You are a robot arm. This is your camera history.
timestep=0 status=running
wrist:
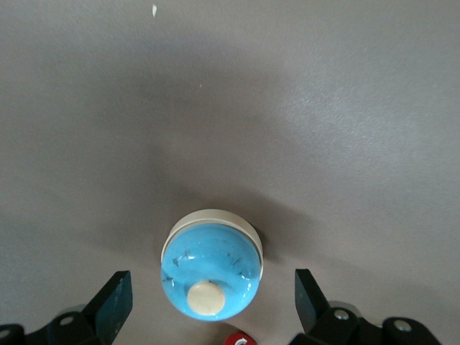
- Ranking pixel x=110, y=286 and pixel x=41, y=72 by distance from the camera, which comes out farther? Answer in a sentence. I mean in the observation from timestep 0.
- Between pixel x=110, y=286 and pixel x=41, y=72, the object deeper in the scene is pixel x=41, y=72.
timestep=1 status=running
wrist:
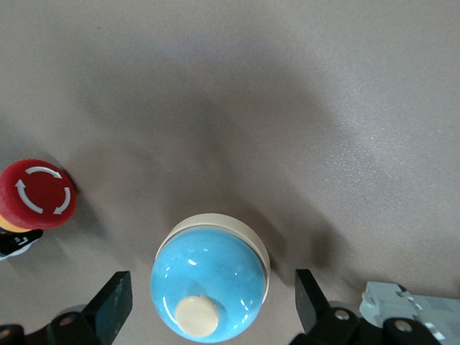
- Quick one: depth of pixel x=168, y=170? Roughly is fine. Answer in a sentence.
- Relative to the camera, pixel x=168, y=170 sits at a depth of 149 millimeters.
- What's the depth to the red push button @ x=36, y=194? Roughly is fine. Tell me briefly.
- The red push button @ x=36, y=194 sits 137 millimeters from the camera.
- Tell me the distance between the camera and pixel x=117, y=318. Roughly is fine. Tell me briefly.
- Pixel x=117, y=318 has a depth from the camera of 130 millimeters.
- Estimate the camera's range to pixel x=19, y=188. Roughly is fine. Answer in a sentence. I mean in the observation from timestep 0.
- The estimated depth of pixel x=19, y=188 from the camera is 181 millimeters.
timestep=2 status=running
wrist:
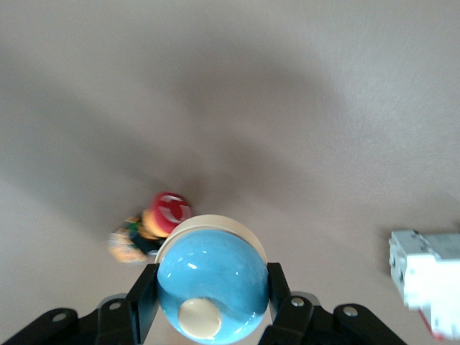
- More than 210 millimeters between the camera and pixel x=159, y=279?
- Nope
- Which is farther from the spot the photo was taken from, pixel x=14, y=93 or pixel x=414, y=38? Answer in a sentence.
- Out of pixel x=14, y=93 and pixel x=414, y=38, the one further from the camera is pixel x=14, y=93.
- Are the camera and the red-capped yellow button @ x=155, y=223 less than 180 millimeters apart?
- Nope
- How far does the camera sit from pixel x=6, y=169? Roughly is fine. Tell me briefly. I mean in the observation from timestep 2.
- The camera depth at pixel x=6, y=169 is 289 millimeters.
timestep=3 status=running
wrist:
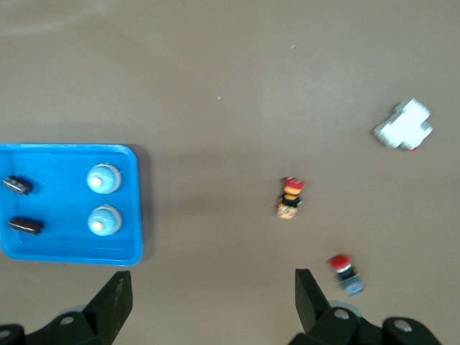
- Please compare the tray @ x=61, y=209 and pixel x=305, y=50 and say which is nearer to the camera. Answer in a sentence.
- Of the tray @ x=61, y=209 and pixel x=305, y=50, the lower depth value goes to pixel x=305, y=50.
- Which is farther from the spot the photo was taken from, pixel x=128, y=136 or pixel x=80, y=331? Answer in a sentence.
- As for pixel x=128, y=136 and pixel x=80, y=331, the farther away is pixel x=128, y=136.
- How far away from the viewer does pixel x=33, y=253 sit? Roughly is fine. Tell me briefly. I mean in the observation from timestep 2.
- Pixel x=33, y=253 has a depth from the camera of 318 millimeters.
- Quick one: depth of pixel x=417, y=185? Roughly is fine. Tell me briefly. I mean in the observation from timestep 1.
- The distance from the camera to pixel x=417, y=185 is 131 millimeters.
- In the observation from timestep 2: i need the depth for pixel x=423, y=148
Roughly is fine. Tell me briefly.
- Looking through the camera, pixel x=423, y=148 is about 194 millimeters away.
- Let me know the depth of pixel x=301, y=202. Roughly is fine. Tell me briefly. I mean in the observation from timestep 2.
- Looking through the camera, pixel x=301, y=202 is about 226 millimeters away.
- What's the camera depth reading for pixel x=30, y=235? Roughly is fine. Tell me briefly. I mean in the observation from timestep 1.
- Pixel x=30, y=235 appears at a camera distance of 158 millimeters.
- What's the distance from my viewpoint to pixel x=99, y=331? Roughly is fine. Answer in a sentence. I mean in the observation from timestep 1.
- As far as I can tell, pixel x=99, y=331 is 113 millimeters from the camera.
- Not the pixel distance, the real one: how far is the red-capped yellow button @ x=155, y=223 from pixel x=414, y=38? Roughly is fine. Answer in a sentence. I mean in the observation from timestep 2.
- Pixel x=414, y=38 lies at a distance from the red-capped yellow button @ x=155, y=223 of about 226 millimeters.
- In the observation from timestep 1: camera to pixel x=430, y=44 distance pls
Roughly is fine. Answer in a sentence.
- Relative to the camera, pixel x=430, y=44 sits at a depth of 118 millimeters.
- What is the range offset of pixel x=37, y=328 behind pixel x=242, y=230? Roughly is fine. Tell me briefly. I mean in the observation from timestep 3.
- Relative to pixel x=242, y=230, pixel x=37, y=328 is further back by 103 millimeters.
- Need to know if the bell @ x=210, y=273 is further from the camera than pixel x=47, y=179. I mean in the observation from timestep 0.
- Nope
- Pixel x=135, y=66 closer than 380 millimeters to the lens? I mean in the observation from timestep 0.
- Yep
